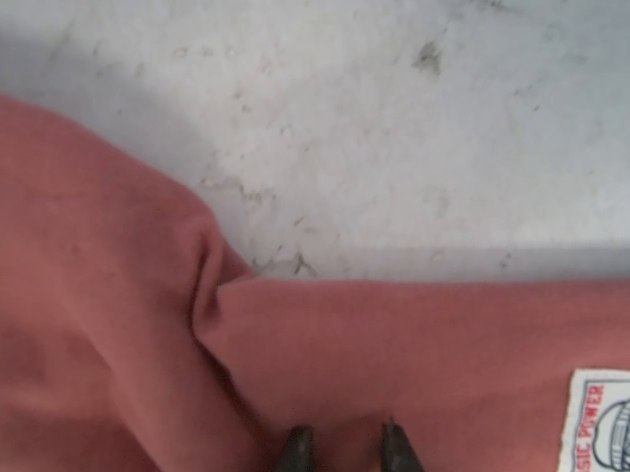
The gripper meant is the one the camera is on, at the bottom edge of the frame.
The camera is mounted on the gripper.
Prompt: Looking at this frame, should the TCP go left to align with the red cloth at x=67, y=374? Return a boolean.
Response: true

